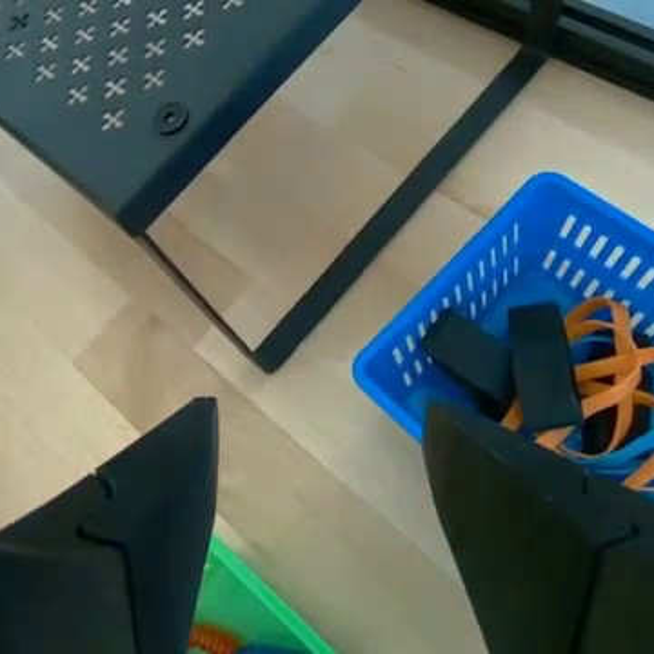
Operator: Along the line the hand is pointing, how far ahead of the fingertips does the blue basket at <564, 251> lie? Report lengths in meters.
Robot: 0.146
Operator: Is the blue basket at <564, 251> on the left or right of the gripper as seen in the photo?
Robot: right
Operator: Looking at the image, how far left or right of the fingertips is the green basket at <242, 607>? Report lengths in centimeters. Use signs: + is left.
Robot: 2.4
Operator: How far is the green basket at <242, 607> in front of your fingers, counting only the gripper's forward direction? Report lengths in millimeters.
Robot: 95
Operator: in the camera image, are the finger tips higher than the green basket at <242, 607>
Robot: yes
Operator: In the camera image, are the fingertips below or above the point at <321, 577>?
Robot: above
